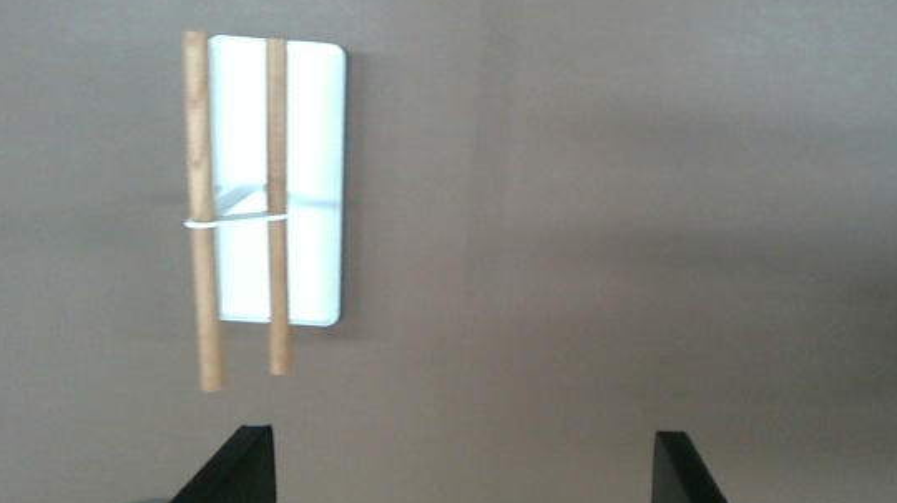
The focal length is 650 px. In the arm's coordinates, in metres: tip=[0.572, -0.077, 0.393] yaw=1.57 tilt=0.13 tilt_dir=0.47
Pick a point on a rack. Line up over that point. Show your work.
Rack: at (309, 185)
Where the gripper would land: (464, 202)
Gap right in the picture ≈ -0.128 m
Gap up in the picture ≈ 0.020 m
Picture right, in the arm's axes = (cos(yaw), sin(yaw)) = (cos(1.57), sin(1.57)) = (0.001, 1.000)
Picture up, in the arm's axes = (-sin(yaw), cos(yaw)) = (-1.000, 0.001)
Move = gap right * picture right + gap up * picture up = -0.128 * (0.001, 1.000) + 0.020 * (-1.000, 0.001) = (-0.020, -0.128) m
Goal = tip + move = (0.572, -0.077) + (-0.020, -0.128) = (0.552, -0.205) m
Distance to move = sqrt((-0.020)^2 + (-0.128)^2) = 0.130 m
Lined up before moving (within 0.02 m)? 0.130 >= 0.02, so no
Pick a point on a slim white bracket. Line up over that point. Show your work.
Slim white bracket: at (233, 218)
Where the gripper would land: (464, 202)
Gap right in the picture ≈ -0.152 m
Gap up in the picture ≈ 0.015 m (measured parallel to the ground, though from here the point appears below the landing spot)
Picture right, in the arm's axes = (cos(yaw), sin(yaw)) = (cos(1.57), sin(1.57)) = (0.001, 1.000)
Picture up, in the arm's axes = (-sin(yaw), cos(yaw)) = (-1.000, 0.001)
Move = gap right * picture right + gap up * picture up = -0.152 * (0.001, 1.000) + 0.015 * (-1.000, 0.001) = (-0.015, -0.152) m
Goal = tip + move = (0.572, -0.077) + (-0.015, -0.152) = (0.557, -0.229) m
Distance to move = sqrt((-0.015)^2 + (-0.152)^2) = 0.153 m
Lined up before moving (within 0.02 m)? 0.153 >= 0.02, so no
